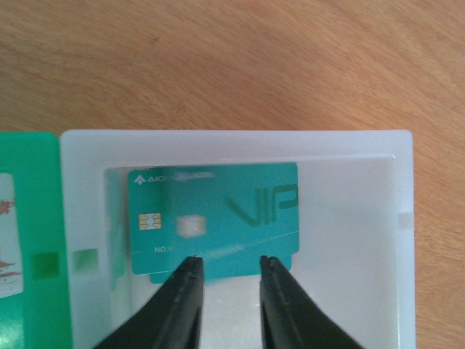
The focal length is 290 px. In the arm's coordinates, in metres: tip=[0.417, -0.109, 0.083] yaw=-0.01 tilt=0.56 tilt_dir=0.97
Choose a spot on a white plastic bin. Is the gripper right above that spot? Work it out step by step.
White plastic bin: at (349, 153)
Where the gripper would land: (194, 235)
Offset right in the image ≈ 0.042 m
Offset up in the image ≈ 0.041 m
Image right, in the arm's axes = (cos(yaw), sin(yaw)) = (cos(-0.01), sin(-0.01)) = (1.000, -0.010)
Image up, in the arm's axes = (-sin(yaw), cos(yaw)) = (0.010, 1.000)
Move = offset right * image right + offset up * image up = 0.042 * (1.000, -0.010) + 0.041 * (0.010, 1.000) = (0.042, 0.041) m
Target = tip + move = (0.417, -0.109) + (0.042, 0.041) = (0.459, -0.068) m
Distance to move = sqrt(0.042^2 + 0.041^2) = 0.059 m
Lined up (within 0.02 m)? 0.059 >= 0.02, so no
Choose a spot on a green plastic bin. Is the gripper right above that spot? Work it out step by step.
Green plastic bin: at (30, 218)
Where the gripper would land: (194, 235)
Offset right in the image ≈ -0.057 m
Offset up in the image ≈ 0.021 m
Image right, in the arm's axes = (cos(yaw), sin(yaw)) = (cos(-0.01), sin(-0.01)) = (1.000, -0.010)
Image up, in the arm's axes = (-sin(yaw), cos(yaw)) = (0.010, 1.000)
Move = offset right * image right + offset up * image up = -0.057 * (1.000, -0.010) + 0.021 * (0.010, 1.000) = (-0.057, 0.022) m
Target = tip + move = (0.417, -0.109) + (-0.057, 0.022) = (0.360, -0.087) m
Distance to move = sqrt((-0.057)^2 + 0.022^2) = 0.061 m
Lined up (within 0.02 m)? 0.061 >= 0.02, so no
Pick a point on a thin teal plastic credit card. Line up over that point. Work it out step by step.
Thin teal plastic credit card: at (214, 218)
Where the gripper would land: (194, 235)
Offset right in the image ≈ 0.011 m
Offset up in the image ≈ 0.009 m
Image right, in the arm's axes = (cos(yaw), sin(yaw)) = (cos(-0.01), sin(-0.01)) = (1.000, -0.010)
Image up, in the arm's axes = (-sin(yaw), cos(yaw)) = (0.010, 1.000)
Move = offset right * image right + offset up * image up = 0.011 * (1.000, -0.010) + 0.009 * (0.010, 1.000) = (0.011, 0.009) m
Target = tip + move = (0.417, -0.109) + (0.011, 0.009) = (0.428, -0.100) m
Distance to move = sqrt(0.011^2 + 0.009^2) = 0.014 m
Lined up before moving (within 0.02 m)? 0.014 < 0.02, so yes
